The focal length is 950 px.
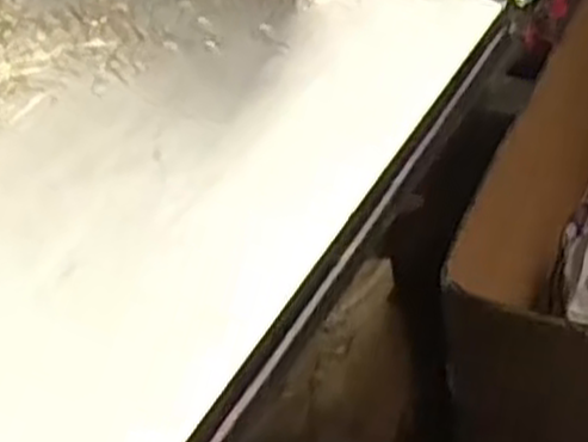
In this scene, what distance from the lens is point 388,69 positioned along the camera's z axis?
0.662 meters

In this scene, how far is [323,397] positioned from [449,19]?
409 mm

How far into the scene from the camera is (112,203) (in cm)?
58.6

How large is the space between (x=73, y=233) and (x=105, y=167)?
0.063 m

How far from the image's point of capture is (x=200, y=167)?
23.89 inches

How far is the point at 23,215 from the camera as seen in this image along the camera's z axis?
1.935 feet

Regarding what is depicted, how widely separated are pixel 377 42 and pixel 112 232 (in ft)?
0.798

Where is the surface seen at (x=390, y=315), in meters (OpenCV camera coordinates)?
(0.096, 0.092, 0.934)

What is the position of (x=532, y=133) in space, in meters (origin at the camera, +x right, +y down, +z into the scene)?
(0.334, -0.122, 1.295)

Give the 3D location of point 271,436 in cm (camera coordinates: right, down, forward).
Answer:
(-1.9, 21.0, 96.0)

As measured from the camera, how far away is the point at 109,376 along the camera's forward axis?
19.21 inches

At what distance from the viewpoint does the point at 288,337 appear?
1.656 feet

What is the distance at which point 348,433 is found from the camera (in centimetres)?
96.7

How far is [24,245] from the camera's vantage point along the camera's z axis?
56.7cm

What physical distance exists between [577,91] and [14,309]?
0.923 meters

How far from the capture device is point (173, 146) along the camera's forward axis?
0.623m

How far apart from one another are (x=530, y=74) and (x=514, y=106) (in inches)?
2.46
